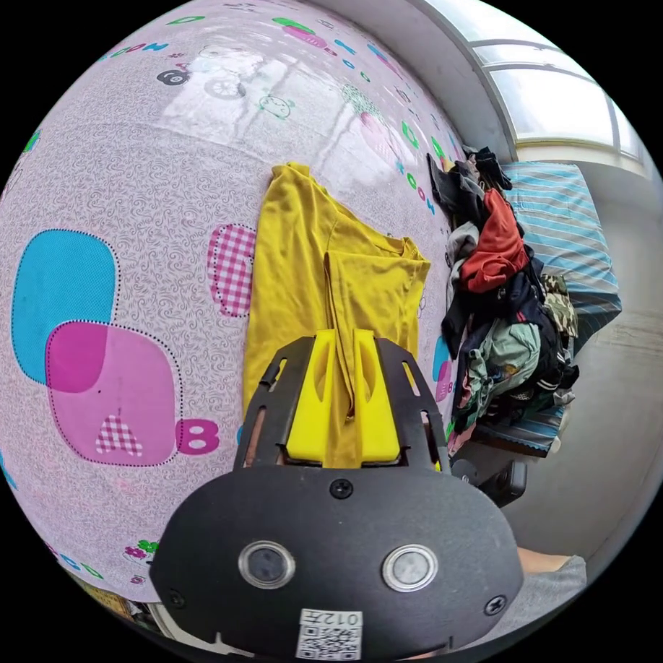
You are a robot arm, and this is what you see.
Checking: how far is point (374, 219) from my camera right now in cm? Answer: The depth is 26.5 cm.
Looking at this photo, what's the depth of point (463, 340) in cm? Answer: 61.4 cm.
Which sits in front relative to the camera, point (339, 195) or point (473, 294)? Answer: Point (339, 195) sits closer.
What's the 3D distance point (339, 195) to point (463, 340) in cm? Answer: Somewhere around 62.7 cm.
How far does the camera sit from point (217, 353) in cm? Answer: Depth: 14.9 cm.
depth from camera for point (203, 211)
I need it in cm. Answer: It's roughly 13.0 cm from the lens.
